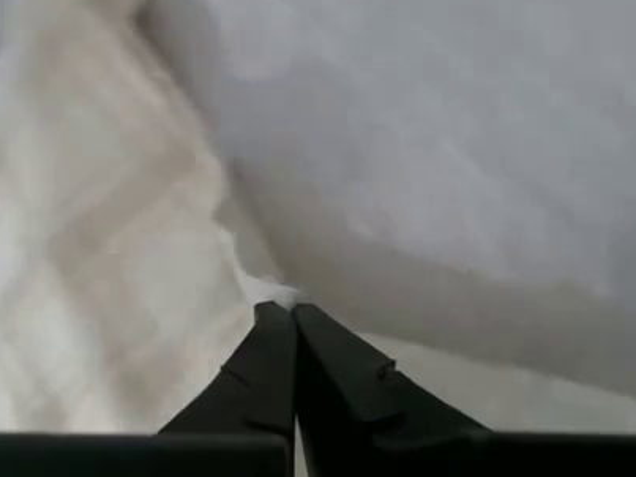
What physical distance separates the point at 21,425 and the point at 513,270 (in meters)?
0.271

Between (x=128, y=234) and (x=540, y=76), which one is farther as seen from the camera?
(x=128, y=234)

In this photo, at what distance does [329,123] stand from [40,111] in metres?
0.179

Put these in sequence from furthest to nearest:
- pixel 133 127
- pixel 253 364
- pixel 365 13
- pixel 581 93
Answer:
pixel 133 127
pixel 365 13
pixel 581 93
pixel 253 364

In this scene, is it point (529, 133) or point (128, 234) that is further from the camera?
point (128, 234)

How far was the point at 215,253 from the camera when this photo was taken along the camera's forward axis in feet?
0.671

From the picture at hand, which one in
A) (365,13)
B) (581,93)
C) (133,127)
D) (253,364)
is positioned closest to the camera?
(253,364)

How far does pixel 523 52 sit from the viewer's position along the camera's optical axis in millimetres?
157

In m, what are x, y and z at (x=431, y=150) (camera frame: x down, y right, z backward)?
(-0.028, 0.035, -0.169)

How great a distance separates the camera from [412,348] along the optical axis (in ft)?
0.557

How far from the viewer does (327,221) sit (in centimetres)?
18.6

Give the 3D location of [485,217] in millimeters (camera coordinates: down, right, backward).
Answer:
(-6, 49, -161)

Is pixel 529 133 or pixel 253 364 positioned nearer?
pixel 253 364

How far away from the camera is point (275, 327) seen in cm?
9.1

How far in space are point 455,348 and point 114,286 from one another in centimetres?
15.6

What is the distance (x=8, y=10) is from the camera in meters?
0.297

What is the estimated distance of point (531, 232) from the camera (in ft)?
0.508

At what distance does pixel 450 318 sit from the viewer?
16.4cm

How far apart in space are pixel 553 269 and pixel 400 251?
4.4cm

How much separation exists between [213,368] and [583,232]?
0.446 ft

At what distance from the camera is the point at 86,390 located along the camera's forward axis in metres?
0.241

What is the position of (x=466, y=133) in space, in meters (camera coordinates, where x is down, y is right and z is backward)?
(-0.032, 0.045, -0.164)

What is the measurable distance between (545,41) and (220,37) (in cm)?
12.4
